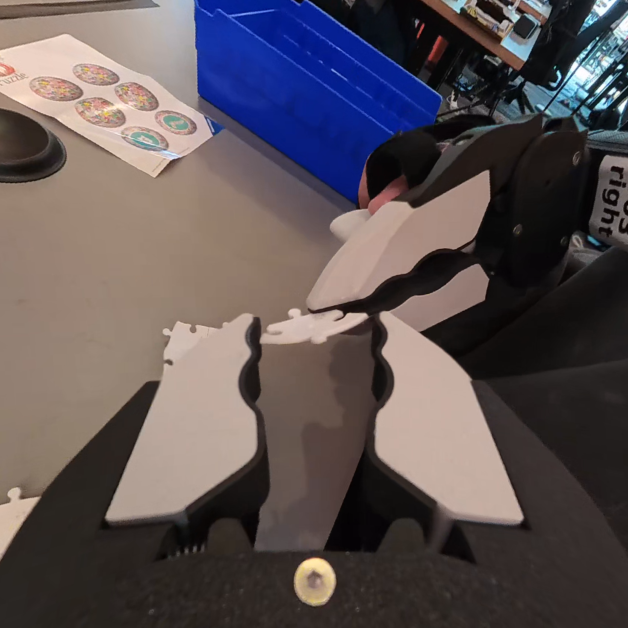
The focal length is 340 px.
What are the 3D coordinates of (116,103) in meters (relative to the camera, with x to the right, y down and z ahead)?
(-0.221, -0.232, 0.414)

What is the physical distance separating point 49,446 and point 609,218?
12.90 inches

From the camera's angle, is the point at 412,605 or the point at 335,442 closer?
the point at 412,605

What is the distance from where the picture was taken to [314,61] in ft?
1.891

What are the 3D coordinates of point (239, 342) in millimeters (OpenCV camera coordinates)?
(-23, 10, 106)

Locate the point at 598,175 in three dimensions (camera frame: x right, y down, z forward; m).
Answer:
(0.134, -0.064, 0.166)

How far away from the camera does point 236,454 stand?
0.229ft

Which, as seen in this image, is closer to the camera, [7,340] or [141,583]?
[141,583]

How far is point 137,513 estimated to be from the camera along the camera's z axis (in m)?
0.059

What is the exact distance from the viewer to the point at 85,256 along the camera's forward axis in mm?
289

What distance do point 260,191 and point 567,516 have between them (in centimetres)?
41.7

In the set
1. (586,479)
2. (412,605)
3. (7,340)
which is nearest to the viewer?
(412,605)

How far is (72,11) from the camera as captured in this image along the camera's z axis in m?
0.488

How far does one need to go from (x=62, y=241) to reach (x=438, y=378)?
0.319m

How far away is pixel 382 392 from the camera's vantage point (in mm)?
98

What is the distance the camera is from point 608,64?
152.28 inches

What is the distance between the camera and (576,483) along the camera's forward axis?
2.46 inches

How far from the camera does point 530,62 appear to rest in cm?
302.0

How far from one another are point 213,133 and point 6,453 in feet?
1.308

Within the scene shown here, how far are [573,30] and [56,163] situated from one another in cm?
381.6

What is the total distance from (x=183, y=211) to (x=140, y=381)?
18.6 cm

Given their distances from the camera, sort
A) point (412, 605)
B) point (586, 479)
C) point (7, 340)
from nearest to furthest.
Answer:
point (412, 605), point (586, 479), point (7, 340)
